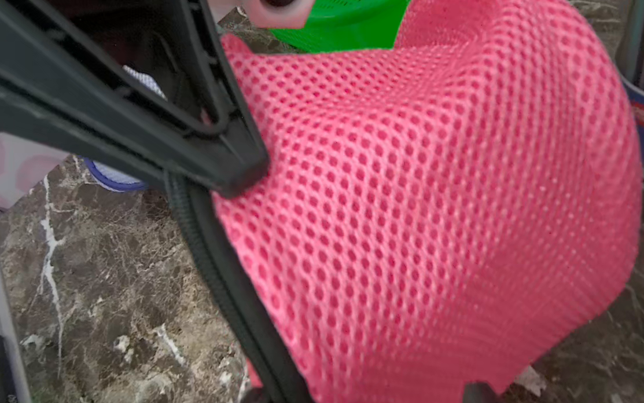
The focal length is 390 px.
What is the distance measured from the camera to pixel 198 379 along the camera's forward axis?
30.1 centimetres

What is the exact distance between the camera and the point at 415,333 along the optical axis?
0.093 m

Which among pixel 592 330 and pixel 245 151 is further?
pixel 592 330

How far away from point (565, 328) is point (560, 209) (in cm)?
4.8

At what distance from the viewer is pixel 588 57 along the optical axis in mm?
109

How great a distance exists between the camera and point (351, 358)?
0.287ft

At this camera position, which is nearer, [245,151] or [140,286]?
[245,151]

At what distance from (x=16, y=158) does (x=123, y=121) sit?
1.909 ft

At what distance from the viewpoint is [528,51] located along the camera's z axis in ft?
0.348

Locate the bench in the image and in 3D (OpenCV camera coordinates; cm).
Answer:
(122, 318), at (-16.9, 9.4, 35.9)

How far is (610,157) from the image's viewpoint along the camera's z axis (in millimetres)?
111

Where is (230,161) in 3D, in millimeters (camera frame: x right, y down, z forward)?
(-20, -9, 90)

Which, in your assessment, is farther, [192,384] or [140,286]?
[140,286]

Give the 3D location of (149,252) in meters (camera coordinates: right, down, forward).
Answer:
(-0.158, 0.044, 0.386)

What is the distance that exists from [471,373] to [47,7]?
0.135 m

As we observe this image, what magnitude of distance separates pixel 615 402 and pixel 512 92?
18.6 cm

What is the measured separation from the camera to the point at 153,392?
312mm

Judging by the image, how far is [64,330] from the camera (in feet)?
1.247
